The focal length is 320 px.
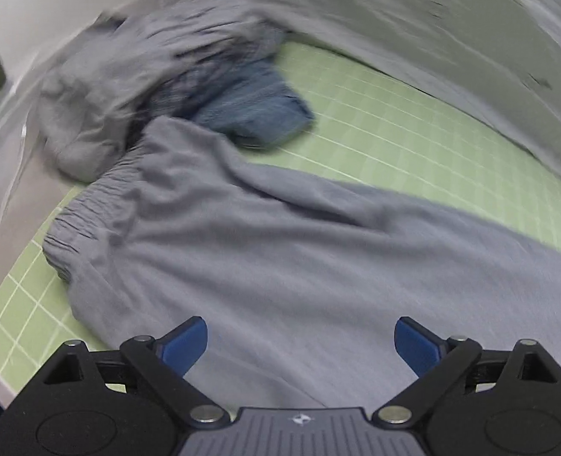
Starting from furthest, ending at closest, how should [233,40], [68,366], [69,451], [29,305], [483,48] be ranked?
1. [483,48]
2. [233,40]
3. [29,305]
4. [68,366]
5. [69,451]

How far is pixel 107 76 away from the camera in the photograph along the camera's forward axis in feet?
0.926

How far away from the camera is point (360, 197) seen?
299 millimetres

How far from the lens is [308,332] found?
23.9 centimetres

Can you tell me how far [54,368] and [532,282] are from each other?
419 mm

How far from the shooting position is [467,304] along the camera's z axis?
0.883 feet

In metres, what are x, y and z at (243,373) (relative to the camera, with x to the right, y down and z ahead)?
(-0.029, 0.107, 0.218)

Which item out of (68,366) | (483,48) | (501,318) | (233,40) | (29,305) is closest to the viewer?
(68,366)

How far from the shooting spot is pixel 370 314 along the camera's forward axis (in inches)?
9.74

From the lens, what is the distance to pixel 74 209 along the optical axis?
0.238 metres

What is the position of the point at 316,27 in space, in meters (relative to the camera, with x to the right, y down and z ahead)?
(0.060, -0.374, 0.506)

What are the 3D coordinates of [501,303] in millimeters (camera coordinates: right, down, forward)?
(231, 77, 269)

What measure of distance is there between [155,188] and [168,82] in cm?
12.6

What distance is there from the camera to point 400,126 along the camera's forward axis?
0.419m

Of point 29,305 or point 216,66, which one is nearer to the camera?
point 29,305

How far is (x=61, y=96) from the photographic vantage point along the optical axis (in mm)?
305

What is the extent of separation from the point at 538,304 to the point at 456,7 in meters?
0.443

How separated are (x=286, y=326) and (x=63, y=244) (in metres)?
0.194

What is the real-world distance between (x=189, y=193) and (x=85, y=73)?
0.210 m

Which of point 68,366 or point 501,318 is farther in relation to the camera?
point 501,318

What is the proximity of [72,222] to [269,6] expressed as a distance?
1.727 feet

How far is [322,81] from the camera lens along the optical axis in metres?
0.465

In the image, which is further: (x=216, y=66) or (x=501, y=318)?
(x=216, y=66)
